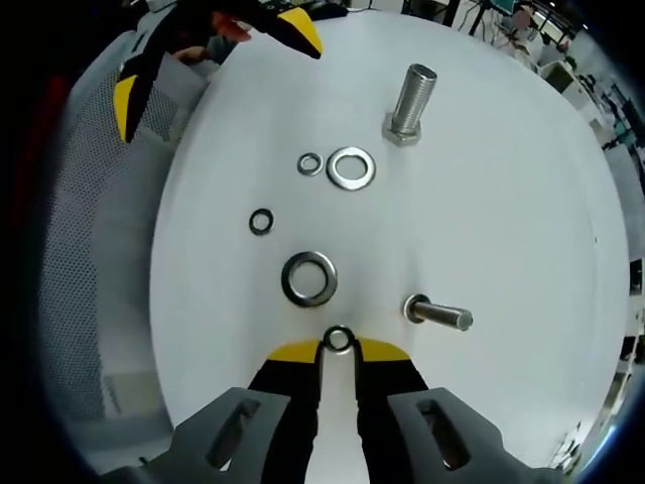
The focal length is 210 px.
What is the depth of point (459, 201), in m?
0.140
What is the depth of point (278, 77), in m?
0.170
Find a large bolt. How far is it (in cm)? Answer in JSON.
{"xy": [401, 125], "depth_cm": 13.4}
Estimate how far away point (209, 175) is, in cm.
15.1
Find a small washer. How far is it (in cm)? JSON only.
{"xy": [309, 171], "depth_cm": 14.6}
